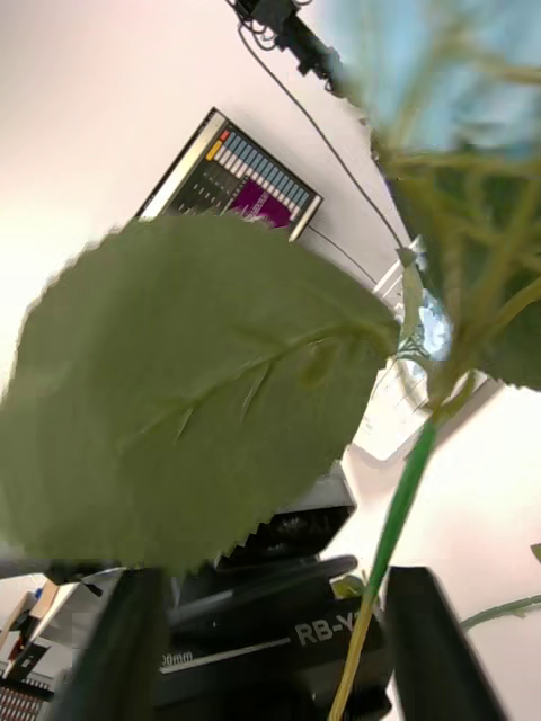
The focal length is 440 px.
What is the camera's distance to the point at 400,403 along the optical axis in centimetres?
74.3

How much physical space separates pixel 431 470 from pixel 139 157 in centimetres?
207.1

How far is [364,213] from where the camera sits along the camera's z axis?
7.368 ft

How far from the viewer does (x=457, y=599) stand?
473 mm

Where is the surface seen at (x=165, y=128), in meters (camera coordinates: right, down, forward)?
(-0.476, -1.114, 2.100)

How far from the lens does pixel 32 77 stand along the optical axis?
2.01 m

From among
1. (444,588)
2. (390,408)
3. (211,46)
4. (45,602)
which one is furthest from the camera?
(45,602)

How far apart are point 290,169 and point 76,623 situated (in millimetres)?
3724

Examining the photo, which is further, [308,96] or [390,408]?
[308,96]

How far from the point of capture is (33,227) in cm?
216.5

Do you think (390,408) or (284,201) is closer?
(390,408)

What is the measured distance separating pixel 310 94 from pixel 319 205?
504mm

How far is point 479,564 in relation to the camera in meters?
0.47

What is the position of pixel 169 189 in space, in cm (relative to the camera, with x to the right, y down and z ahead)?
(-45.3, -82.2, 210.4)

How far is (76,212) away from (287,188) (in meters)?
1.04

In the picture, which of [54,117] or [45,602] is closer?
[54,117]

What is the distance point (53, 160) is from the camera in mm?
2102

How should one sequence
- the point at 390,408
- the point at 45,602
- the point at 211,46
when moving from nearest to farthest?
1. the point at 390,408
2. the point at 211,46
3. the point at 45,602

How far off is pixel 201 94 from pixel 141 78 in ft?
0.92

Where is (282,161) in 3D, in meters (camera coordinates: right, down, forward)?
(0.085, -0.979, 2.153)

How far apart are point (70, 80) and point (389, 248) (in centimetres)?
172.2

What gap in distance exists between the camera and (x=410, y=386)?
74.3 cm

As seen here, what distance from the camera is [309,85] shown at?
2055mm
